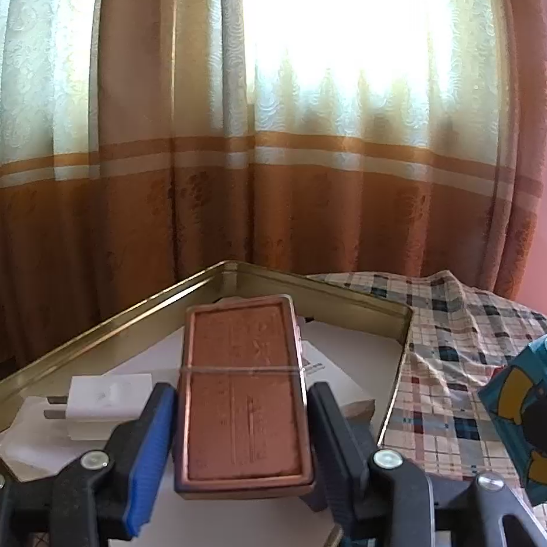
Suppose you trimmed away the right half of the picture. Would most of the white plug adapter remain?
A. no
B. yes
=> B
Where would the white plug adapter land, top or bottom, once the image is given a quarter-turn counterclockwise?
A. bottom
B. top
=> A
